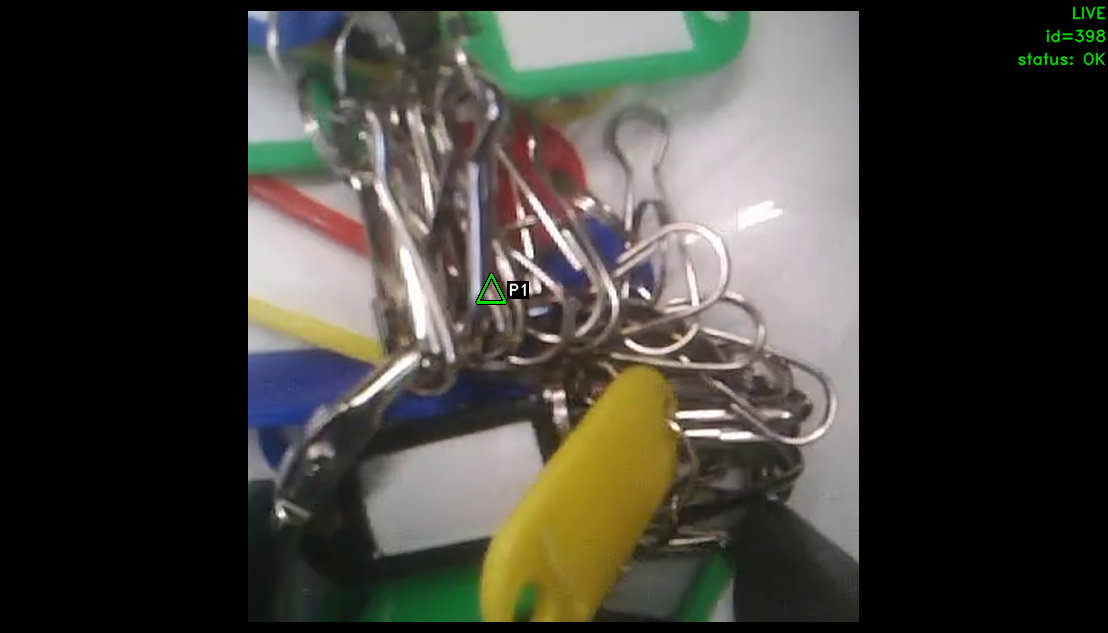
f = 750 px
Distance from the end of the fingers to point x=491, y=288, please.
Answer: 44 mm
